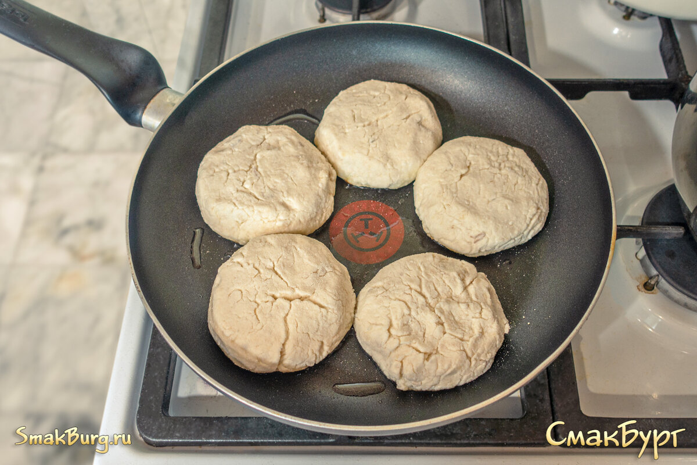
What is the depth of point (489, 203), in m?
0.418
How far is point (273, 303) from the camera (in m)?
0.390
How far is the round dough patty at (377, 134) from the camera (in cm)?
43.7
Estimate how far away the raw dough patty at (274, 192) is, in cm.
42.0
